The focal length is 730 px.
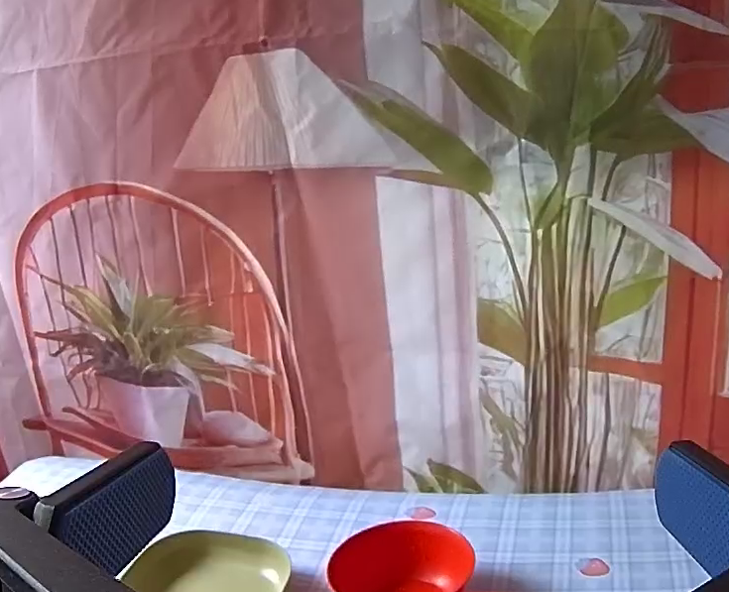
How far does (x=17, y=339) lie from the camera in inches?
38.22

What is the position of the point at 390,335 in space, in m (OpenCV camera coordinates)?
(0.027, 0.042, 0.788)

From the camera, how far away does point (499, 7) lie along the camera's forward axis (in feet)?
2.072

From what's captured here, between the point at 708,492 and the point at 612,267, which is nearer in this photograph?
the point at 708,492

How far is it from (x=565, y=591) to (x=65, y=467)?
0.604m

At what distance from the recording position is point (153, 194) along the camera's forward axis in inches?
31.89

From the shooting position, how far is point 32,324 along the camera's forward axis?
94.8cm

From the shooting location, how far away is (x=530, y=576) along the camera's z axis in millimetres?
595

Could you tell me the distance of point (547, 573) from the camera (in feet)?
1.953

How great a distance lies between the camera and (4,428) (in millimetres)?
1049

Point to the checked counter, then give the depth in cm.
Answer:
[531,523], 66.9 cm

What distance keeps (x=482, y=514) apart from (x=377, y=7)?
49.9cm

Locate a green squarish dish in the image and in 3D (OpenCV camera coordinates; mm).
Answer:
[213, 582], at (-139, 259, 627)

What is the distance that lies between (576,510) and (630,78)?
41.1 centimetres

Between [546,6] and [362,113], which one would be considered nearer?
[546,6]

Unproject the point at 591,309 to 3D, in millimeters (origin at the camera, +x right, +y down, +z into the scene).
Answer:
(222, 14, 703)

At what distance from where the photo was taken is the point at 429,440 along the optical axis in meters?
0.821

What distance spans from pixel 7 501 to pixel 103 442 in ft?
3.138

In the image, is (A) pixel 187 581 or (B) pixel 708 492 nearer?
(B) pixel 708 492

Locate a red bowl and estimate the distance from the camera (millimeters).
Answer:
[402,572], 607 millimeters
